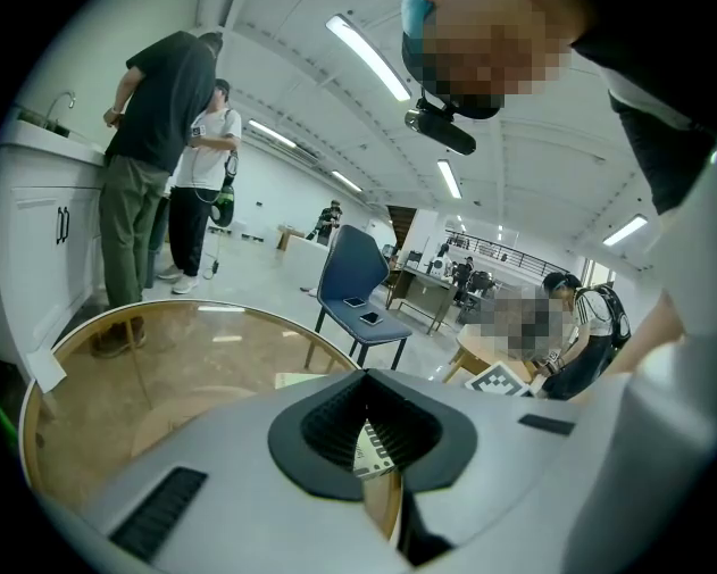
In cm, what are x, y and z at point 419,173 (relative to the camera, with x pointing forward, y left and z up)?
(336.6, -136.6, 259.9)

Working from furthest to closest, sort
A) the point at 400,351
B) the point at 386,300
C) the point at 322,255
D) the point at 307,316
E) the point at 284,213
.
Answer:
the point at 284,213 > the point at 386,300 > the point at 322,255 > the point at 307,316 > the point at 400,351

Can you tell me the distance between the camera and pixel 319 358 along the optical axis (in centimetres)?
42.8

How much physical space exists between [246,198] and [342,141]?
2833 mm

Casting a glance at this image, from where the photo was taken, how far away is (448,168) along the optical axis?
2359 mm

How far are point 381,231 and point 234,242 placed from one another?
376.8 centimetres

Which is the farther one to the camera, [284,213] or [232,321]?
[284,213]

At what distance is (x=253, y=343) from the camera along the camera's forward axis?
1.312 feet

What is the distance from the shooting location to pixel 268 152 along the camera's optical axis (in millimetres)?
3631

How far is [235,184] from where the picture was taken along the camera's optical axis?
353.3 cm

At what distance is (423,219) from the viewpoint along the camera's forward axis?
4.427m

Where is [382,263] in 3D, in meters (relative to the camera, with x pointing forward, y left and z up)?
(1.084, -0.152, 0.153)

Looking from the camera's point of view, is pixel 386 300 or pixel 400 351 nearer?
pixel 400 351

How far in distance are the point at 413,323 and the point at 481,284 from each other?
9.425ft

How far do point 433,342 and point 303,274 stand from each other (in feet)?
6.574

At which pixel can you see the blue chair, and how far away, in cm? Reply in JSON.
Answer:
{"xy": [355, 274], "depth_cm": 95.3}

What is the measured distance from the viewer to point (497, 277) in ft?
13.106

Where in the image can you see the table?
(168,337)

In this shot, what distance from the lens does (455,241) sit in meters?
4.385
